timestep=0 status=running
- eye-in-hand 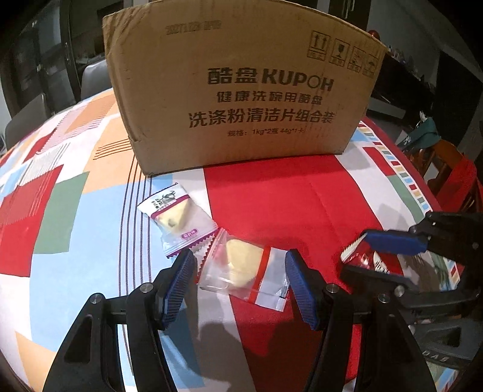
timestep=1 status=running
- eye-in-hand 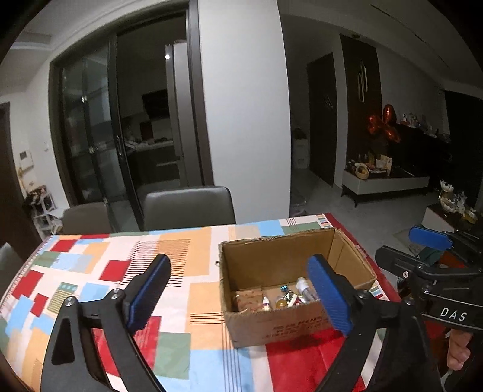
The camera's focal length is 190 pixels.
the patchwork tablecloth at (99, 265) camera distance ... 18.5 in.
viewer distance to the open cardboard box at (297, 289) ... 14.2 in.
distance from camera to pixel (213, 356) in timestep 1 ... 9.9 in.
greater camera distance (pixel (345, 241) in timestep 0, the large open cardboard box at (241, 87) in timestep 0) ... Pixel (345, 241) in timestep 0.
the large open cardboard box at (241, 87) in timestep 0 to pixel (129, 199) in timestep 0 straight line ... 5.3 in.
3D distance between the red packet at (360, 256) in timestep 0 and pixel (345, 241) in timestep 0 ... 1.2 in.
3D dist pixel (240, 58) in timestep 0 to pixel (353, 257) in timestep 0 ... 6.2 in.
